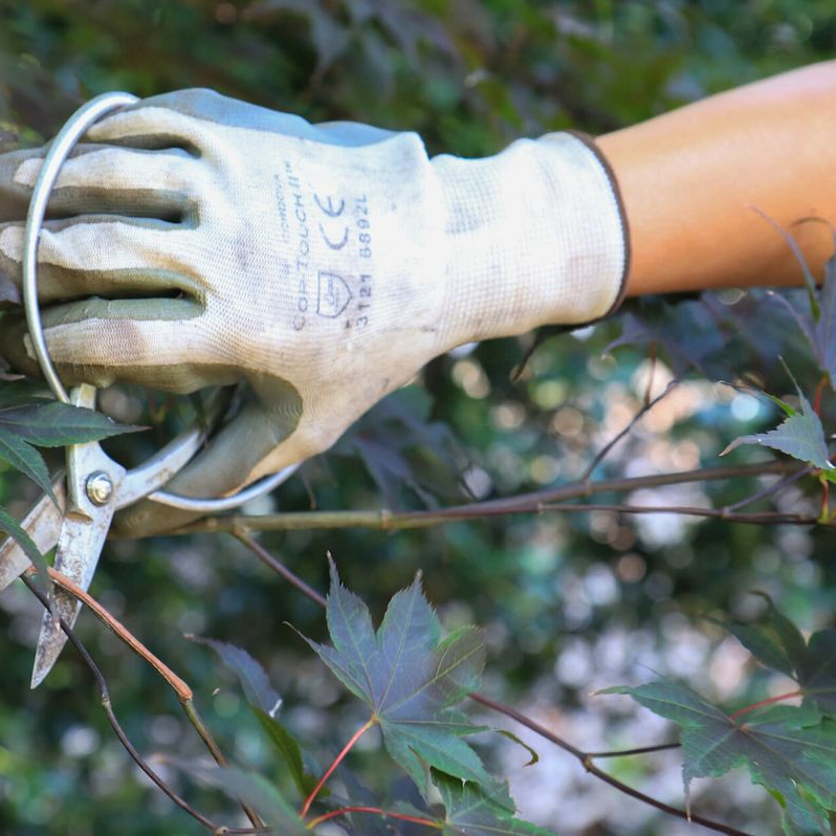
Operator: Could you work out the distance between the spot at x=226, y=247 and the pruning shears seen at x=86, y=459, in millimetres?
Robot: 76 millimetres
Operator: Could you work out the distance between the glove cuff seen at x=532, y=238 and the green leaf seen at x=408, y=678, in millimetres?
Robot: 170 millimetres
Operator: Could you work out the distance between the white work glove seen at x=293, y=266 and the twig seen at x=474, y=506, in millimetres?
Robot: 117 millimetres
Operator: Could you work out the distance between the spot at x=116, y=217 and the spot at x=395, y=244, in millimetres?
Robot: 89 millimetres
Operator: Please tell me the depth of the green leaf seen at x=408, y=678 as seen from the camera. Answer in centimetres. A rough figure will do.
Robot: 51 centimetres
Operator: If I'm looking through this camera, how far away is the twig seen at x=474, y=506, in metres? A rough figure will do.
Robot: 0.62 metres
